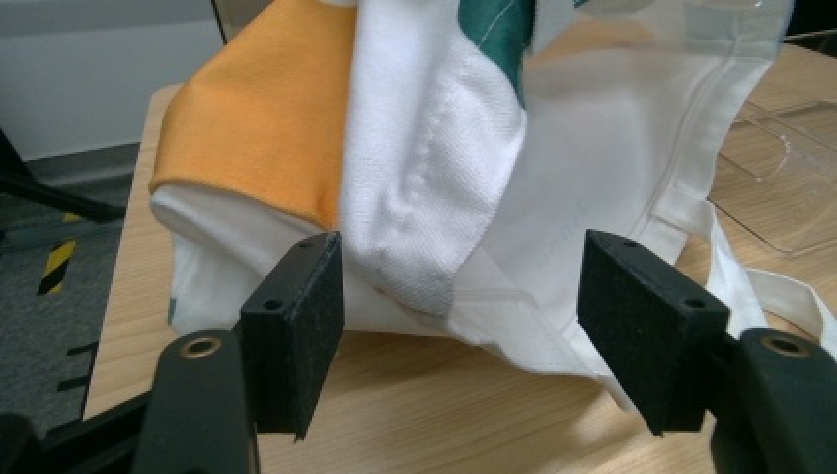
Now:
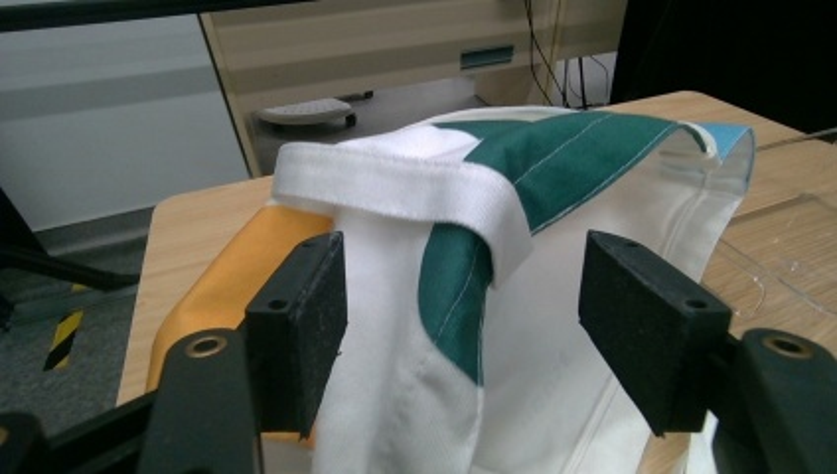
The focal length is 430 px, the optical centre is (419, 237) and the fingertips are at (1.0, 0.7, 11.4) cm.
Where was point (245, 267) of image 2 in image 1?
[262, 48]
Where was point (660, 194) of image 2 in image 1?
[683, 66]
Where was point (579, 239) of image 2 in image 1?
[598, 113]
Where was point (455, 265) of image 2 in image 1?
out of view
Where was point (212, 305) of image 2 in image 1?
[226, 81]
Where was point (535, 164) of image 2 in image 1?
out of view
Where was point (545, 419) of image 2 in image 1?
[562, 268]
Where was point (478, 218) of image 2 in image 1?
out of view
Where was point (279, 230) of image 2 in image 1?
[297, 17]
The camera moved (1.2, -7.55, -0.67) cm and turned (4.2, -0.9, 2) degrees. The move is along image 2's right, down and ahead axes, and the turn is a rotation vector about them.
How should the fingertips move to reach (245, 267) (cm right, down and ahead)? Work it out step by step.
In image 1: (262, 48)
Lens distortion: small
Without the rotation = (262, 48) rotated by (-4.2, 0.9, -2) degrees = (268, 91)
Disparity in y = 91 - 267 = -176 px
Pixels from centre = 91 - 237 = -146 px
Depth = (focal length × move down - pixels from centre × move ahead) / disparity = (430 × (-7.55) - (-146) × (-0.67)) / (-176) = (-3246.5 - 97.82) / (-176) = -3344.32 / (-176) = 19.0 cm
Right of the camera = (x - centre x) × depth / focal length = (245 - 419) × 19.0 / 430 = -7.7 cm
Down from the camera = (y - centre y) × depth / focal length = (267 - 237) × 19.0 / 430 = 1.3 cm
Offset = (right, down, depth) - fingertips = (-7.7, 1.3, 19.0) - (1.0, 0.7, 11.4) = (-8.7, 0.6, 7.6) cm
Between the fingers? no
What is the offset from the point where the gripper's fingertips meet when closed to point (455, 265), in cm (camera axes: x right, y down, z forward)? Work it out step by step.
In image 1: out of view, so can't triangulate
Depth ≈ 13.8 cm
Right of the camera = (x - centre x) × depth / focal length = (455 - 419) × 13.8 / 430 = 1.2 cm
Down from the camera = (y - centre y) × depth / focal length = (265 - 237) × 13.8 / 430 = 0.9 cm
Offset = (right, down, depth) - fingertips = (1.2, 0.9, 13.8) - (1.0, 0.7, 11.4) = (0.2, 0.2, 2.4) cm
Between the fingers? no
